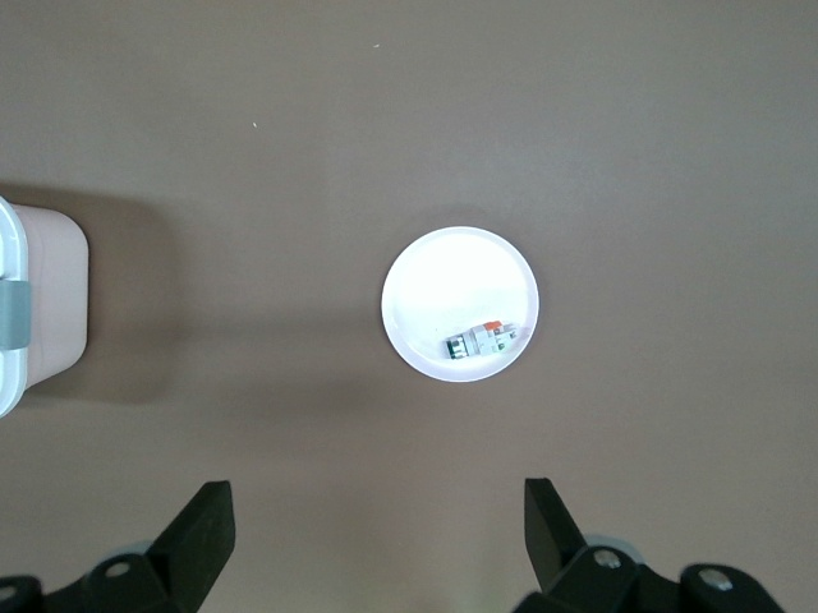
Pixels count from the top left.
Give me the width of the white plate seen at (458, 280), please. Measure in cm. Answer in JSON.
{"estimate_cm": 18.6}
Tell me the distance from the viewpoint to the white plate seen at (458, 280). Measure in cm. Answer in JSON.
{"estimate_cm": 58.8}
